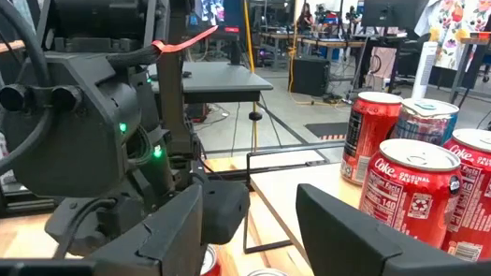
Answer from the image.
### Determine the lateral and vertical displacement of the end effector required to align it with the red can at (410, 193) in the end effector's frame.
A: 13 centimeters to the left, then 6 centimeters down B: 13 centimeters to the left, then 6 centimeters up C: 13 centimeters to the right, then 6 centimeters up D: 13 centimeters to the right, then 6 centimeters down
D: 13 centimeters to the right, then 6 centimeters down

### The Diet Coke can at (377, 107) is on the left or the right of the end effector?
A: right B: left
A: right

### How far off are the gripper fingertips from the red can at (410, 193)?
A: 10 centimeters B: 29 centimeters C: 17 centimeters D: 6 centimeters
C: 17 centimeters

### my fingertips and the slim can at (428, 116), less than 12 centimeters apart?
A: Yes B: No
B: No

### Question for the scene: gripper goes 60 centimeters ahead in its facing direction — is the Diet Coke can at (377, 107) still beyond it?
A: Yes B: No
B: No

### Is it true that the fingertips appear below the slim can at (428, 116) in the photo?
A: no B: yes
B: yes

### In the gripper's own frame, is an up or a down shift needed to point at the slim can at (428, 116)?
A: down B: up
A: down

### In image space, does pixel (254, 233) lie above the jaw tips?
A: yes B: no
B: no

